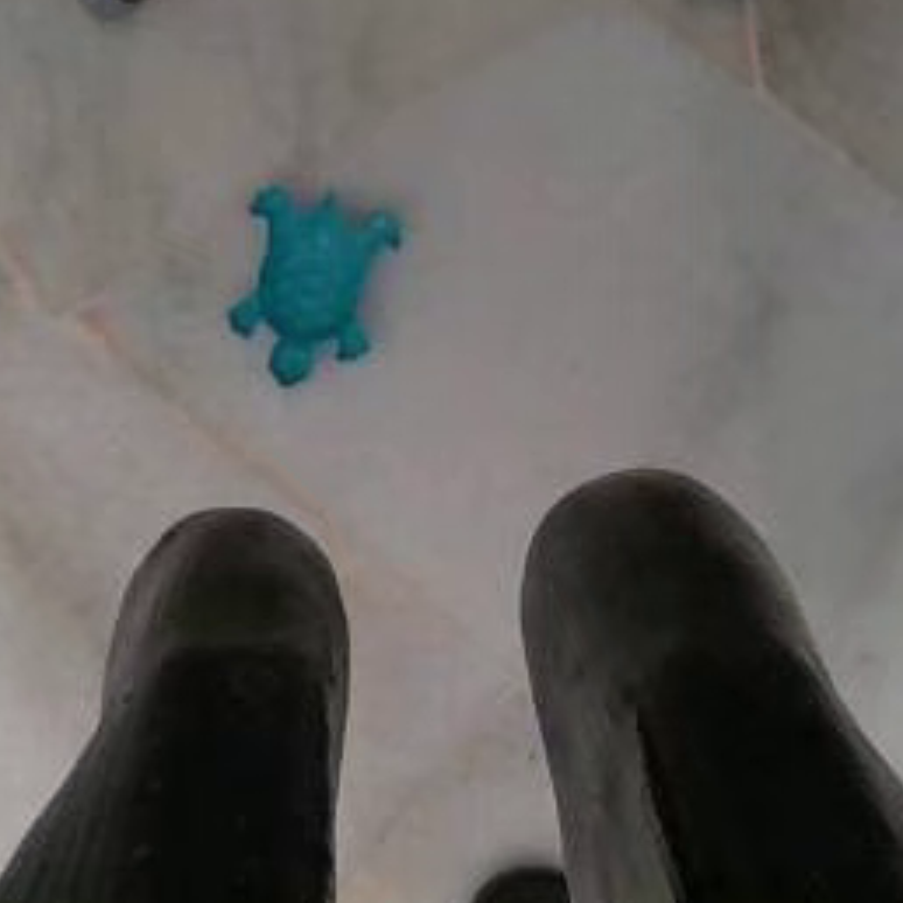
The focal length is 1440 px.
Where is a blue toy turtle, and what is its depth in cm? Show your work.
Pixel: (313, 281)
Endpoints: (293, 382), (333, 193)
Span in pixels = sqrt((333 - 293)^2 + (382 - 193)^2) = 193 px
True span: about 9.0 cm
Depth = focal length * true span / span in pixels = 1440 * 9.0 / 193 = 67.2 cm
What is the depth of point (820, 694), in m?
0.08
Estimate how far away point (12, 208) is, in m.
0.68
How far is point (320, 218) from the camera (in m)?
0.66
